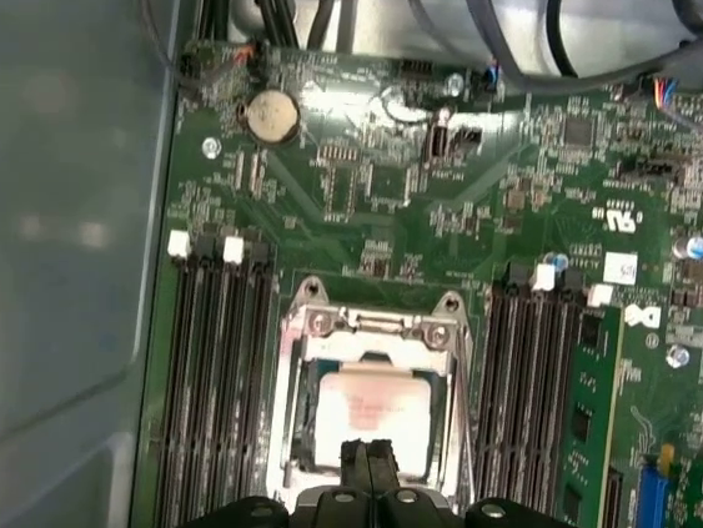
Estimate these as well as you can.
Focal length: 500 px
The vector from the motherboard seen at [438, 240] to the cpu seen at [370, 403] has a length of 6.9 centimeters.
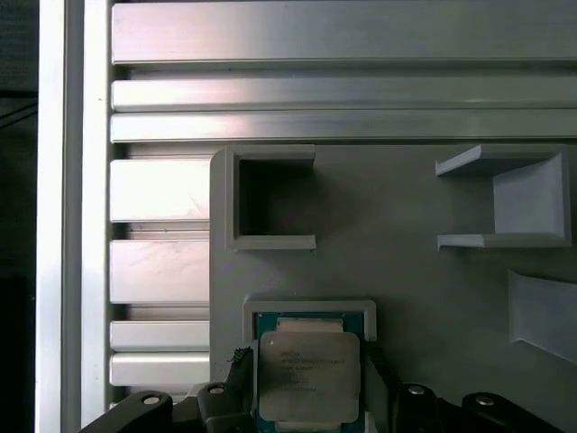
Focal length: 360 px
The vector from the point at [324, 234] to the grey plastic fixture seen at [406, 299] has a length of 4.9 centimeters.
